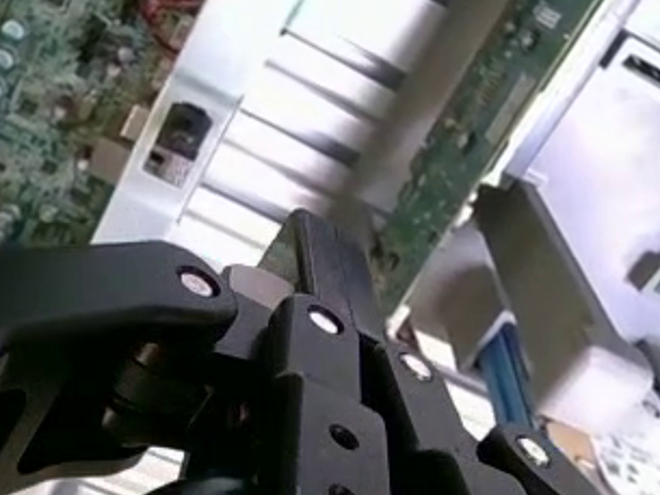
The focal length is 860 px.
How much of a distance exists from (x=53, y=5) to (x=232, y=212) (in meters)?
0.118

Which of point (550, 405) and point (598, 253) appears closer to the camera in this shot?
point (550, 405)

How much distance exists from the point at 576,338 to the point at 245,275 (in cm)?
16.7

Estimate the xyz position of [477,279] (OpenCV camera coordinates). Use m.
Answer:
(0.068, 0.016, 0.403)

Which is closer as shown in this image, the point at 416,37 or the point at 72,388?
the point at 72,388

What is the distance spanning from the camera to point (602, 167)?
0.380 meters

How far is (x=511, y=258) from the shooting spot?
0.348 m

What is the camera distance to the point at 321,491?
7.9cm

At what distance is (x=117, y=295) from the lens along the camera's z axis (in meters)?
0.099

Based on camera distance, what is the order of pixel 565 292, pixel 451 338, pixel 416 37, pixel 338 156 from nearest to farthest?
1. pixel 565 292
2. pixel 416 37
3. pixel 338 156
4. pixel 451 338

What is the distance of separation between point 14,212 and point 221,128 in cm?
20.2

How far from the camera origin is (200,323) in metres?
0.105

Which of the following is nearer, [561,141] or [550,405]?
[550,405]

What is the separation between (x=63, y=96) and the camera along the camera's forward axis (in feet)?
1.110

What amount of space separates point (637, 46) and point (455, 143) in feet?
0.261

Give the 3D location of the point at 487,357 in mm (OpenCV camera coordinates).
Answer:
(69, 49, 376)

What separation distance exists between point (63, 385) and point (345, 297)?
2.07 inches

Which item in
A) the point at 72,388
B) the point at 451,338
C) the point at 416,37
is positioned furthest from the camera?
the point at 451,338

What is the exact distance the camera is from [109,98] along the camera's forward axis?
0.339 m

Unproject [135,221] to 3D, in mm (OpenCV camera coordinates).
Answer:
(-47, -6, 203)

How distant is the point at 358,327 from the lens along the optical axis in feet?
0.424

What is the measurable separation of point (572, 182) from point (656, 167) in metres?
0.037

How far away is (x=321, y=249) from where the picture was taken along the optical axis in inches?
5.94
